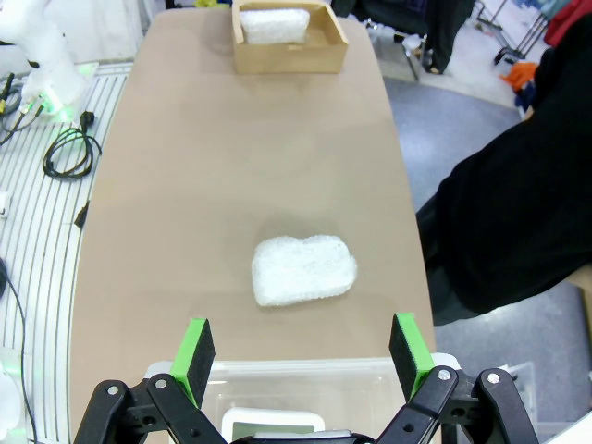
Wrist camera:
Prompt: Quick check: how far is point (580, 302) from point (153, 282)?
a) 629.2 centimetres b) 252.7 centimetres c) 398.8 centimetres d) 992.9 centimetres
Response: b

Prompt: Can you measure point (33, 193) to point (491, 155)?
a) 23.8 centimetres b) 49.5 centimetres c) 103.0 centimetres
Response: c

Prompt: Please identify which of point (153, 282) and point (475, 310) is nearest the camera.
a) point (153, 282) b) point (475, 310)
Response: a

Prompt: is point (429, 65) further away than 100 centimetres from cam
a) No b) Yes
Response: b

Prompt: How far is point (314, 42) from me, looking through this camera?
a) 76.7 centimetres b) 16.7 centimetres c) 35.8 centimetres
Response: a

